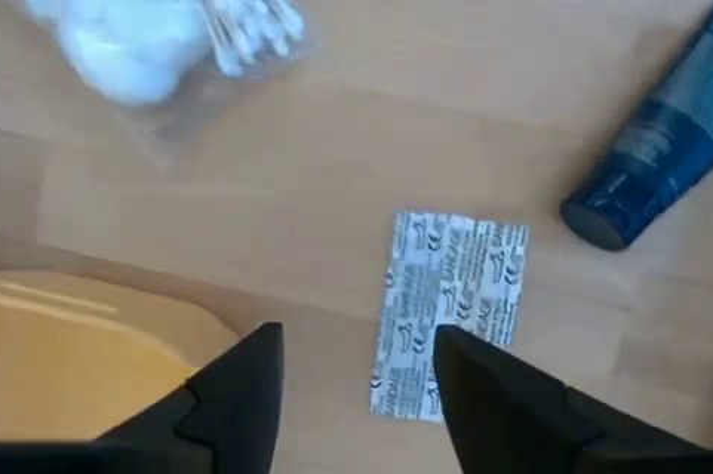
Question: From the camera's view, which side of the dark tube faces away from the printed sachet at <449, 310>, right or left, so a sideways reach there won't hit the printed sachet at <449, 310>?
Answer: Right.

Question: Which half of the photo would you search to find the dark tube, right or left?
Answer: Right.

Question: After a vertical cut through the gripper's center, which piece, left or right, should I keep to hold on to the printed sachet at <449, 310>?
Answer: Right.

